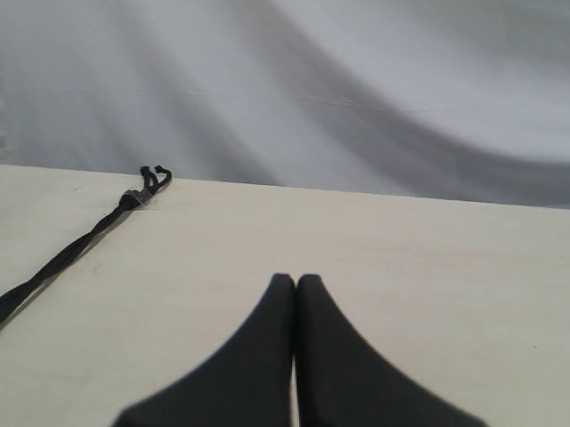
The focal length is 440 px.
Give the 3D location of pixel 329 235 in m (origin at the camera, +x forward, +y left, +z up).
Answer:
(0.577, -0.060, -0.052)

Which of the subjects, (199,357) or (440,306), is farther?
(440,306)

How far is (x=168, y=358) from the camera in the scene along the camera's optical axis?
378 millimetres

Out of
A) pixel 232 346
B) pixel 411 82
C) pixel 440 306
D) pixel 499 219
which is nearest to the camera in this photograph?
pixel 232 346

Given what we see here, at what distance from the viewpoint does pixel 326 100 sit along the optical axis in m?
0.923

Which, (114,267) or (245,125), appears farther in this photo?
(245,125)

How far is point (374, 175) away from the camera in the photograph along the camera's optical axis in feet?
3.233

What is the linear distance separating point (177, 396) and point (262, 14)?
88.8cm

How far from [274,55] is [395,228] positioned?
1.558ft

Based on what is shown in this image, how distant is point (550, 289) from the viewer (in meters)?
0.480

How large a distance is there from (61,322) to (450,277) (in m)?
0.405

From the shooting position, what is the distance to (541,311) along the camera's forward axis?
44.6cm

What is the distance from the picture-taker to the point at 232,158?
1009 millimetres

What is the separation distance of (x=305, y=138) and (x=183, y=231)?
463 millimetres

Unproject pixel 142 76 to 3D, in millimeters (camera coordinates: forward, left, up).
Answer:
(953, 305, 259)

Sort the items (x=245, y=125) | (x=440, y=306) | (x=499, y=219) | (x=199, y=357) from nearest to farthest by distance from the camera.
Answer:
(x=199, y=357) < (x=440, y=306) < (x=499, y=219) < (x=245, y=125)

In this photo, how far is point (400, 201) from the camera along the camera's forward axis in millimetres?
678

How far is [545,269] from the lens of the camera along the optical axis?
1.692ft

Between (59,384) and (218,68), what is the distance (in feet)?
2.318

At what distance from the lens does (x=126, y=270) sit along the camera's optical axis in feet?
1.623

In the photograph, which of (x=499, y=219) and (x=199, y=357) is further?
(x=499, y=219)

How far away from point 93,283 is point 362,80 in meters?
0.645

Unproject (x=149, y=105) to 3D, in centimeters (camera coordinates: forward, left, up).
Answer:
(97.9, 30.0, 20.1)
